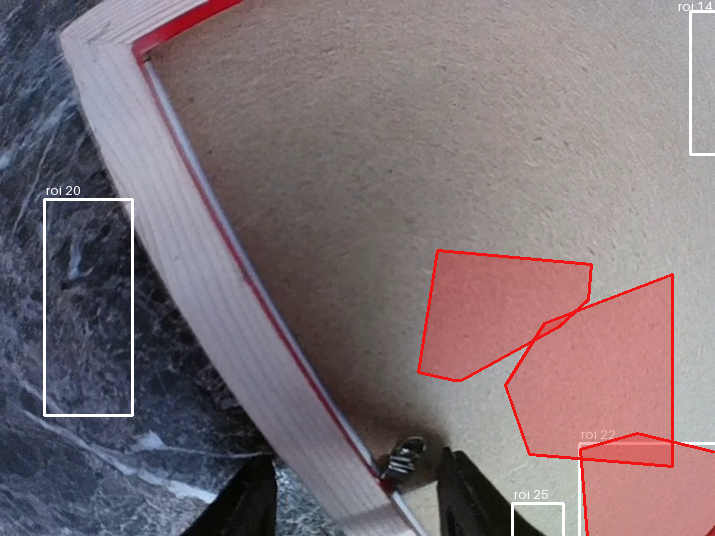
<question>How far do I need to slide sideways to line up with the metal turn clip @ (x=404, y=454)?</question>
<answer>1.3 centimetres to the right</answer>
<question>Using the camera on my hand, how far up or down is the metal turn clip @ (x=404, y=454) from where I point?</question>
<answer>0.4 centimetres up</answer>
